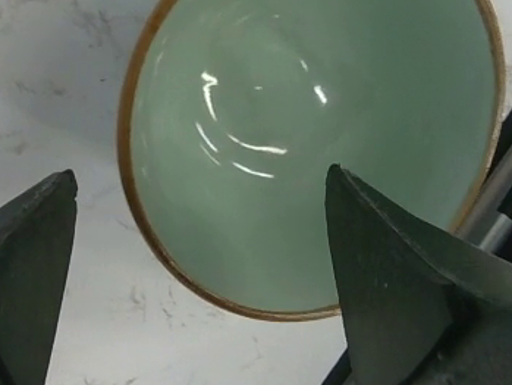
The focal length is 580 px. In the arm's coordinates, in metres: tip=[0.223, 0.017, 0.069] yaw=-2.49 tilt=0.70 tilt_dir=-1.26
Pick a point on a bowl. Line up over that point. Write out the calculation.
Bowl: pixel (326, 36)
Where the gripper would land: (154, 124)
Gap right in the picture ~ 0.058 m
Gap up in the picture ~ 0.031 m
Picture right, in the arm's axes = (cos(yaw), sin(yaw)) = (cos(-2.49), sin(-2.49)) = (-0.795, -0.606)
Picture up, in the arm's axes = (-sin(yaw), cos(yaw)) = (0.606, -0.795)
Move = gap right * picture right + gap up * picture up = 0.058 * (-0.795, -0.606) + 0.031 * (0.606, -0.795) = (-0.027, -0.060) m
Goal = tip + move = (0.223, 0.017) + (-0.027, -0.060) = (0.196, -0.043) m
Distance to move = sqrt((-0.027)**2 + (-0.060)**2) = 0.066 m
Already lined up (within 0.02 m)? 0.066 >= 0.02, so no
